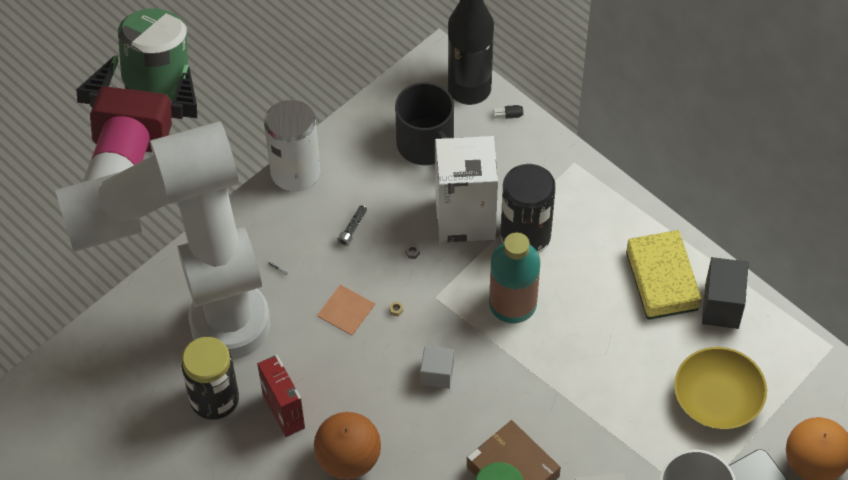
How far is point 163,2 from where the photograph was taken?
3530mm

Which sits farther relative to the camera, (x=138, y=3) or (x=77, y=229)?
(x=138, y=3)

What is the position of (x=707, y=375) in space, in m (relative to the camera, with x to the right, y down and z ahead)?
(0.351, 0.168, 2.350)

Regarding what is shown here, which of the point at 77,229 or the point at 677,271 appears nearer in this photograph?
the point at 77,229

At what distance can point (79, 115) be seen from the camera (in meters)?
3.394

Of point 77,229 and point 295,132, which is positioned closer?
point 77,229

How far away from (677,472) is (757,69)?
2.611 ft

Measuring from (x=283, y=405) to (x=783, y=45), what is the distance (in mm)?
940

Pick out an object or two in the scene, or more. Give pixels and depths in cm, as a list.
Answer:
- can [292,145]: 241.1 cm
- sponge [663,274]: 239.7 cm

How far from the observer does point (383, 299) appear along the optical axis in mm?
2417

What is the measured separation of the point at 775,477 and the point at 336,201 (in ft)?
2.198

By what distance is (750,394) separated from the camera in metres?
2.330

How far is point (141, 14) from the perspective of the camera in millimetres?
2408

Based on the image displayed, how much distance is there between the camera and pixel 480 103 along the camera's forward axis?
2.579 meters

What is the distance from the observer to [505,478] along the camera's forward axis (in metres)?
2.130

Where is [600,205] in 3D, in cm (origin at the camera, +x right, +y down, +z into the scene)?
(23.1, -4.5, 249.0)

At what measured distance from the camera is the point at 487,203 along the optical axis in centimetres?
238.8

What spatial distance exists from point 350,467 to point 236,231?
12.17 inches
